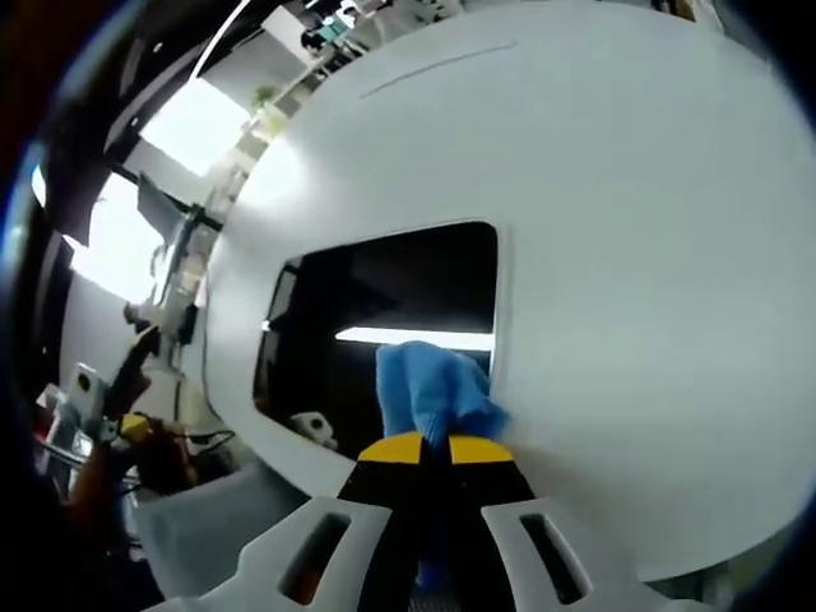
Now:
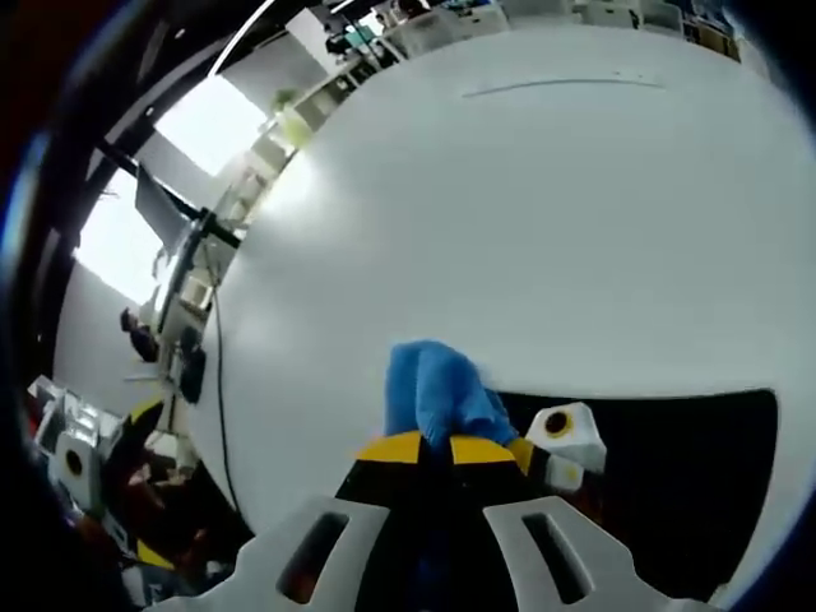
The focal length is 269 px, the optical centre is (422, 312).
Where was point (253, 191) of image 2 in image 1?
[239, 186]
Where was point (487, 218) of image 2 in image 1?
[334, 176]
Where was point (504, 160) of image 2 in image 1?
[356, 139]
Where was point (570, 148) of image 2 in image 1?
[394, 119]
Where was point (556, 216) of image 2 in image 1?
[363, 164]
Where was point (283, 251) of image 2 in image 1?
[247, 222]
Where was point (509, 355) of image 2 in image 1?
[320, 238]
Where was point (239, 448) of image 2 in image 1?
[212, 350]
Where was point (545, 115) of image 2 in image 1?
[396, 99]
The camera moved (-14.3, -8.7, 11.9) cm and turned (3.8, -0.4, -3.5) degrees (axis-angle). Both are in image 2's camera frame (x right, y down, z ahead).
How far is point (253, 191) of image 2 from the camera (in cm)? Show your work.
Same point in image 1: (239, 186)
Lens distortion: too large to triangulate
Depth ≈ 334.6 cm
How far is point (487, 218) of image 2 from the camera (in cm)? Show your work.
Same point in image 1: (334, 176)
Lens distortion: too large to triangulate
Depth ≈ 18.0 cm
